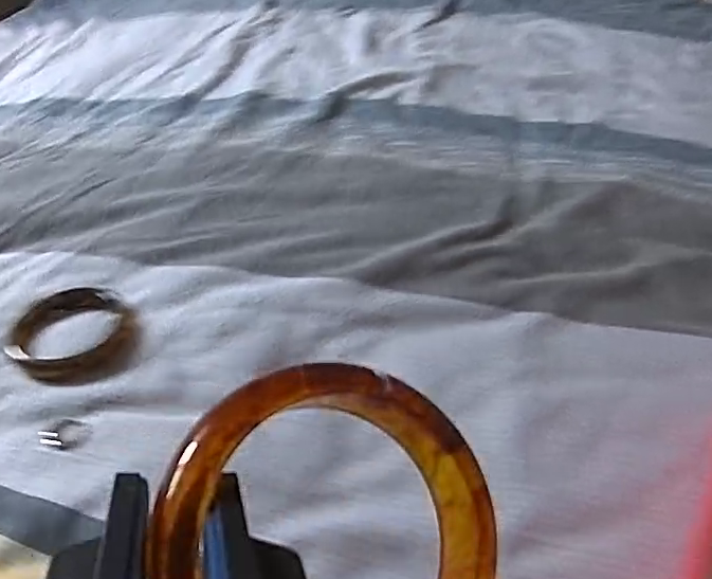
From the lens, the striped bedspread at (395, 157) is about 498 mm away.
Of the point at (48, 439) and the point at (691, 83), the one in front from the camera's view is the point at (48, 439).
The estimated depth of the point at (567, 489) from the camera is 267 mm.
In the real scene, the point at (476, 364) and the striped bedspread at (395, 157) are separated by 222 mm, point to point.
The z-distance from the camera to the point at (476, 364) is 327 mm.
